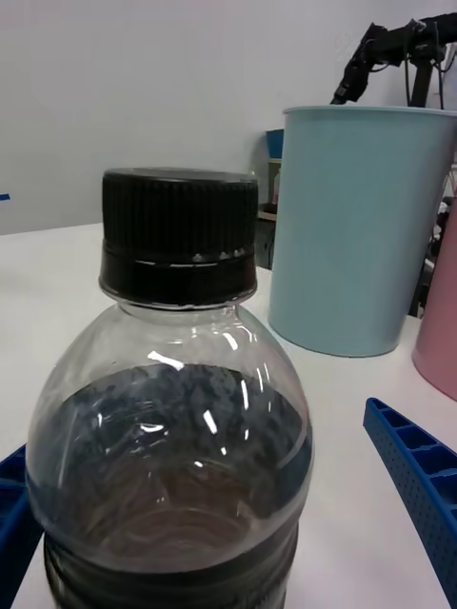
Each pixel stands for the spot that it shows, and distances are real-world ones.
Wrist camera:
Question: Between point (x=78, y=161) and point (x=32, y=117), what's the distance?
Answer: Straight line: 18.5 cm.

Question: Could you estimate how far point (x=32, y=117) is from the camera?
Answer: It's about 113.3 cm away.

Question: Point (x=438, y=53) — depth?
Answer: Roughly 73.3 cm.

Question: If I'm looking through this camera, how far away is point (x=78, y=161)?
Answer: Roughly 127.5 cm.

Question: Estimate the distance between the camera and point (x=267, y=196).
Answer: Roughly 201.9 cm.

